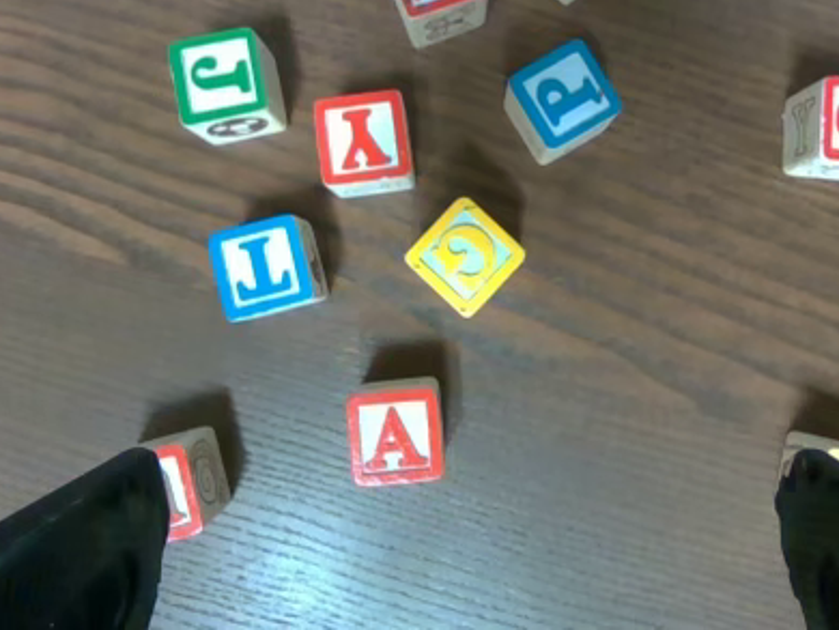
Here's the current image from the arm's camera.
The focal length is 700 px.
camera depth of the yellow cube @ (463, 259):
23.4 cm
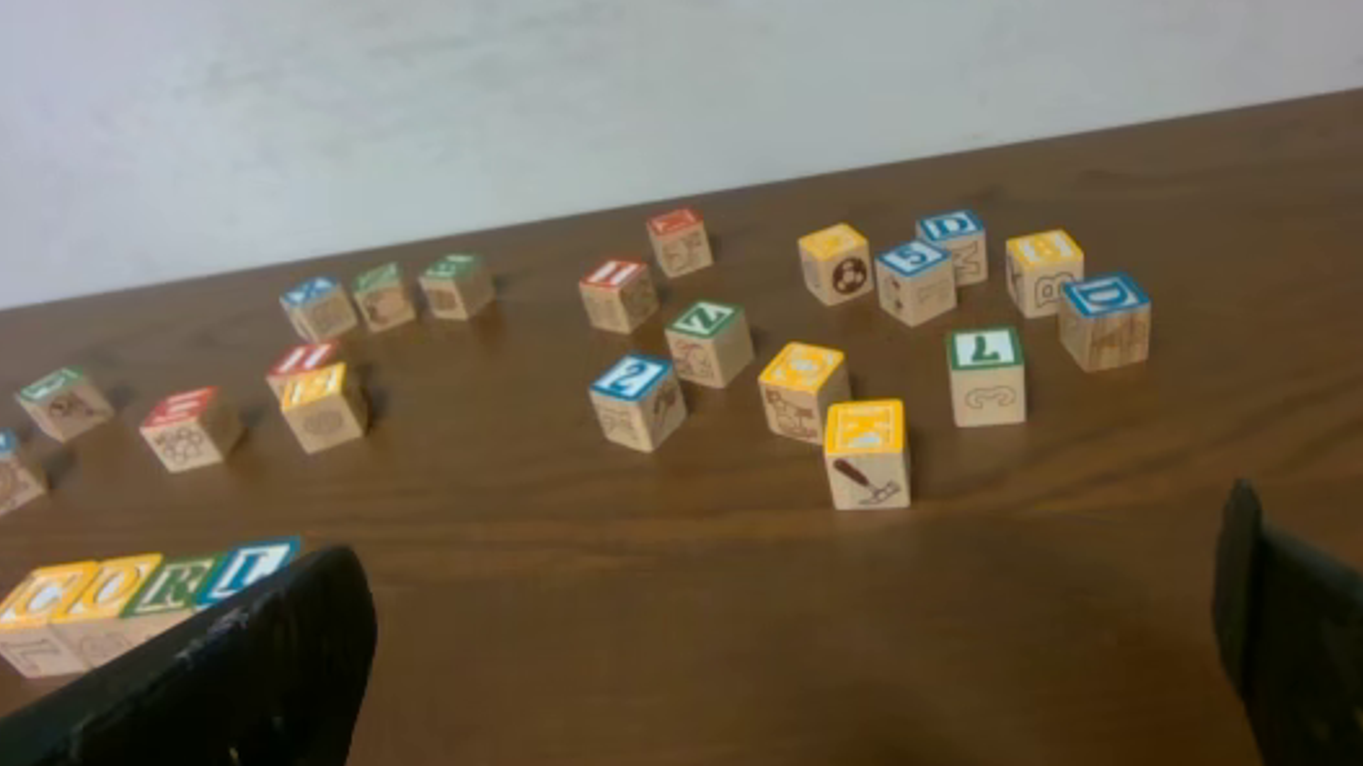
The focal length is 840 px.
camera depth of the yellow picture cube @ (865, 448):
31.8 cm
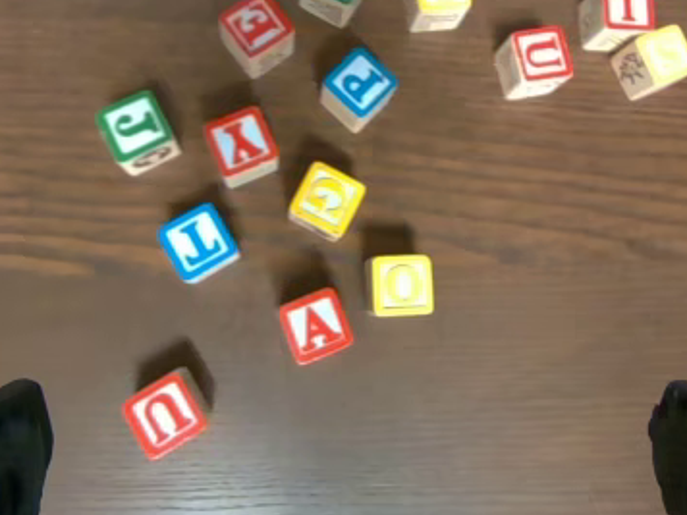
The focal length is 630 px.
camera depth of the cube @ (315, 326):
30.9 cm
